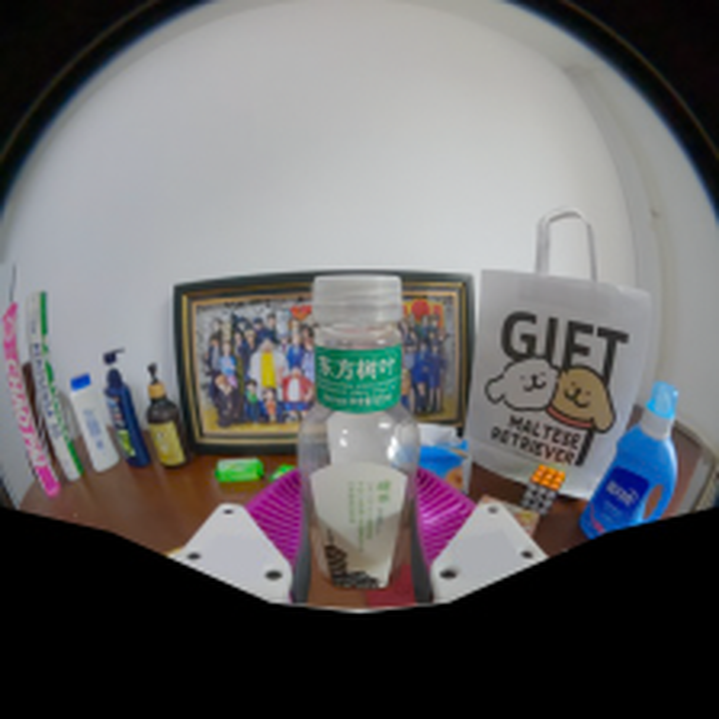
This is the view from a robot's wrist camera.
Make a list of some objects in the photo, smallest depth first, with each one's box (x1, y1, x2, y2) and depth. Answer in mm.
rubik's cube: [520, 465, 565, 514]; 310 mm
white gift bag: [465, 209, 652, 498]; 339 mm
amber pump bottle: [148, 363, 189, 465]; 408 mm
green soap package: [215, 459, 263, 481]; 422 mm
framed group photo: [173, 270, 475, 453]; 497 mm

